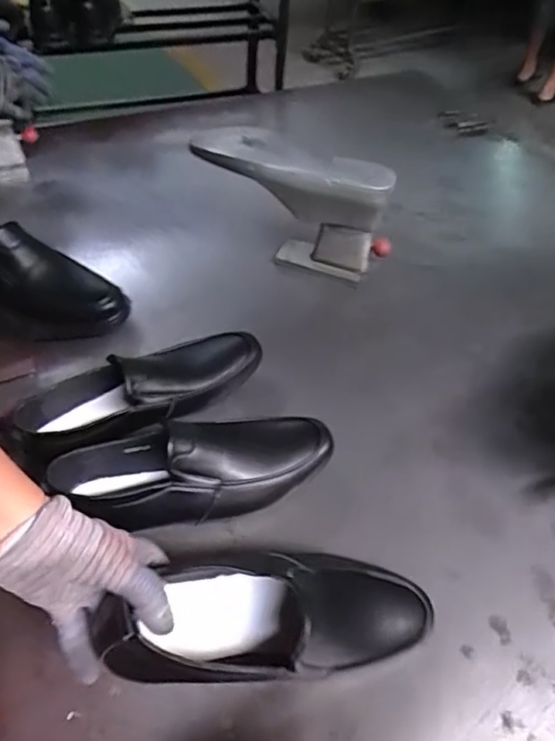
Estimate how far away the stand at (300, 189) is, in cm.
87.9
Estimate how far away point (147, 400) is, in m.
0.649
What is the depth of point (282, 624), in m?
0.428
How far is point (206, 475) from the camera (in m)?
0.582
